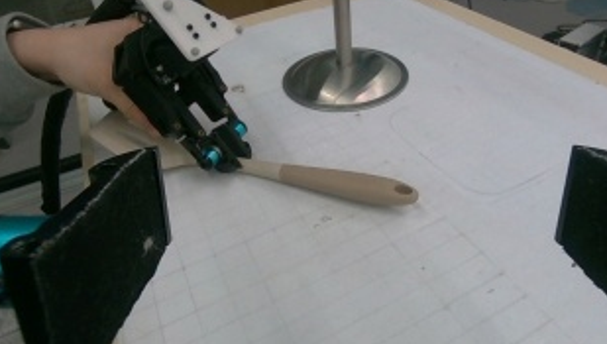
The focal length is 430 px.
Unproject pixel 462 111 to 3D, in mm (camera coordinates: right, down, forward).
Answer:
(161, -62, 425)

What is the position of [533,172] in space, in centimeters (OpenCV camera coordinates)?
(19.2, 0.0, 35.0)

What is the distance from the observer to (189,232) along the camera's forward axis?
0.34 metres

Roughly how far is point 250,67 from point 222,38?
0.23 meters

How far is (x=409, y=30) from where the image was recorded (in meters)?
0.58

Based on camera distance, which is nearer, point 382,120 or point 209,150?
point 209,150

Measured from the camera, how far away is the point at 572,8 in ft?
7.51

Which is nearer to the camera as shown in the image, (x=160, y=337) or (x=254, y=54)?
(x=160, y=337)

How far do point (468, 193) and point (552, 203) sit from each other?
0.06 metres

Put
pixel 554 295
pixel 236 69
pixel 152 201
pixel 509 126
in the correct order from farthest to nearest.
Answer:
pixel 236 69 → pixel 509 126 → pixel 554 295 → pixel 152 201

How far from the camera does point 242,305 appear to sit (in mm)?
288

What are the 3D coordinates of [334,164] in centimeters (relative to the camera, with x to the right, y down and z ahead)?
(2.9, -0.7, 38.5)

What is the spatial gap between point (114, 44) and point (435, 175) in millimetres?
287

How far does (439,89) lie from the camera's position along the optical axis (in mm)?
461

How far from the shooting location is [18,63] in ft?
1.12

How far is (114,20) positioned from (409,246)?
30.1 centimetres

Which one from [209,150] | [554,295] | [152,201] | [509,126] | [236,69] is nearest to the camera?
[152,201]

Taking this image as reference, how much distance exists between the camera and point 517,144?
0.38 metres

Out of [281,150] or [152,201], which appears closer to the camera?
[152,201]

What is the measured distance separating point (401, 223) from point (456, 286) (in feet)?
0.20

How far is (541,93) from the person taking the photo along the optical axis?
434 mm

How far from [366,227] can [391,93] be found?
18.9 cm

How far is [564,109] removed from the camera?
0.41 m
